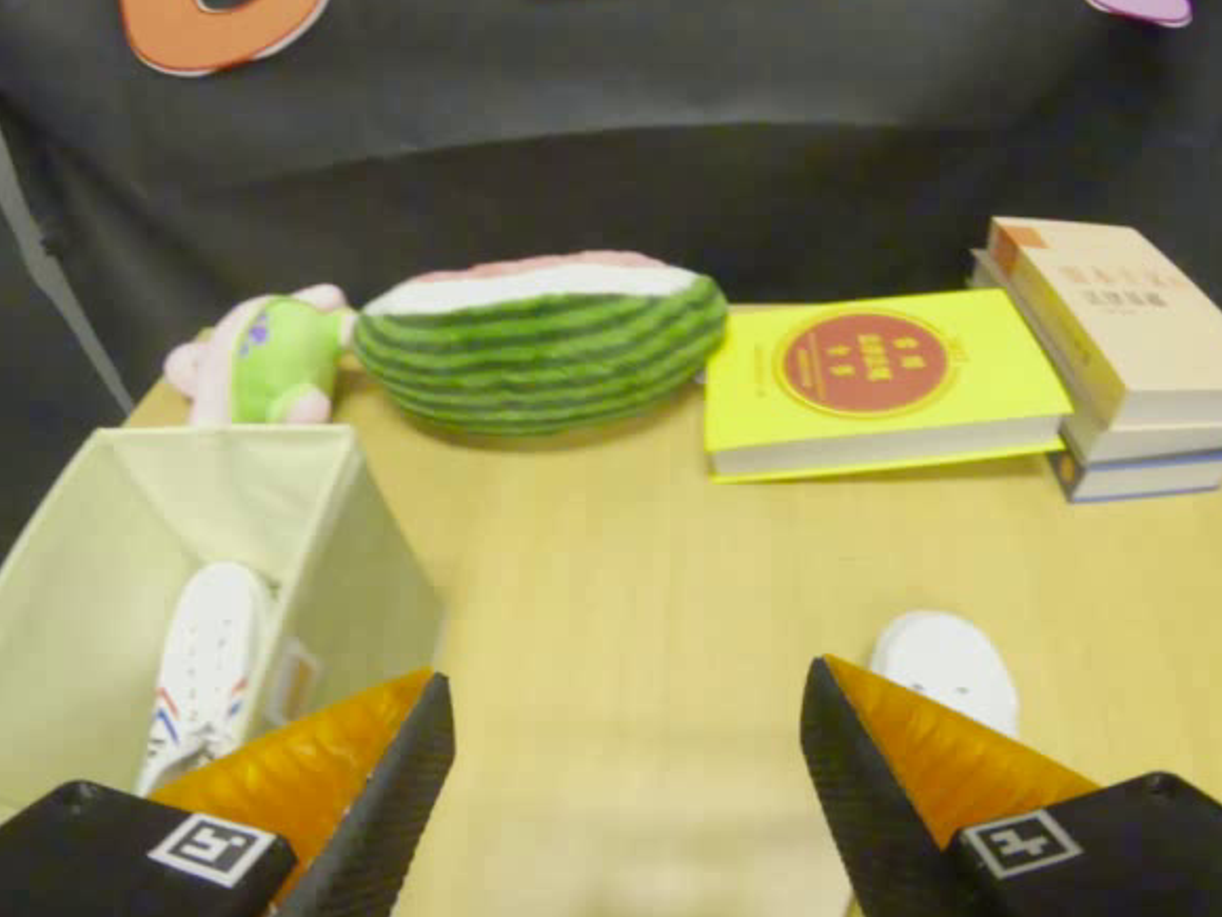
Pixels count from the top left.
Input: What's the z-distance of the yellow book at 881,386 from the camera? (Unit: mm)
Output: 478
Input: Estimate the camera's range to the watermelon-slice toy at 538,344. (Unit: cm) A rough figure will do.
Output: 46
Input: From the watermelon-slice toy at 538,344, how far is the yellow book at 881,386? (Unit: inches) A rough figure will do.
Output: 10
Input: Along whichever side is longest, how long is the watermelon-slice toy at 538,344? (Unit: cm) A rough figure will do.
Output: 28
